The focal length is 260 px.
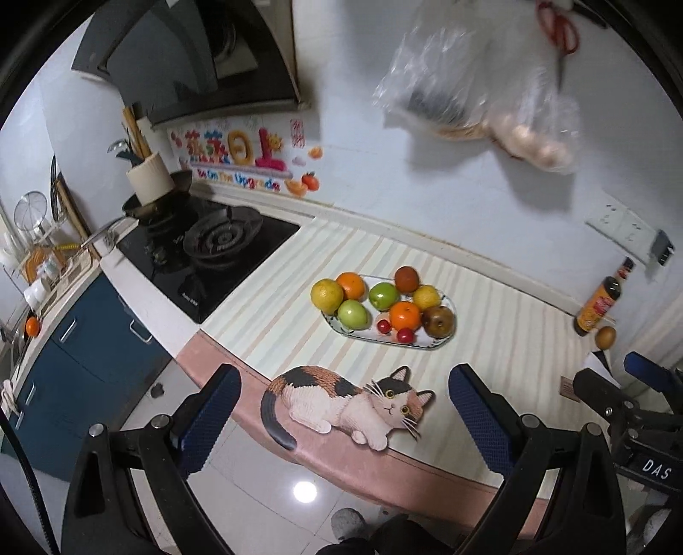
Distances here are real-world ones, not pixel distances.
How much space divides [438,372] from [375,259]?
1.052ft

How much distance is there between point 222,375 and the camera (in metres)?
0.099

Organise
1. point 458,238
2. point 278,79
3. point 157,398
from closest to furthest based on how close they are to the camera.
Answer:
point 278,79 → point 458,238 → point 157,398

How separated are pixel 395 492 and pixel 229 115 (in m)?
0.910

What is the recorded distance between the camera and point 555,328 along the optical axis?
19.51 inches

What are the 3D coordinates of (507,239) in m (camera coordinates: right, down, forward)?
(0.387, -0.120, 0.526)

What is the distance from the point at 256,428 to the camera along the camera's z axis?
0.394 meters

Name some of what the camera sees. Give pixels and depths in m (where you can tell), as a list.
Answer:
- cat-shaped mat (350, 401): 0.425 m
- gas stove (205, 252): 0.657 m
- patterned white plate (431, 344): 0.474 m
- sauce bottle (600, 305)

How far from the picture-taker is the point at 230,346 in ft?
1.631

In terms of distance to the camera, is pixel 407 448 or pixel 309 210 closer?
pixel 407 448

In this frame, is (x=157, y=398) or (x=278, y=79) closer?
(x=278, y=79)

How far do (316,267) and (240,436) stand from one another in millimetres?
945

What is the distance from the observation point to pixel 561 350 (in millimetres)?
455

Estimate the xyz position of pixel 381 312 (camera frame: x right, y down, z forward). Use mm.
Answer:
(78, 45, 540)

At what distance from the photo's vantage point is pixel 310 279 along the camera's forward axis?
0.613 meters

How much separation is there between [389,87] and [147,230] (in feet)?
3.105

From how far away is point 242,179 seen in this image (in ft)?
2.756

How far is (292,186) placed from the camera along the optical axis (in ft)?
2.489
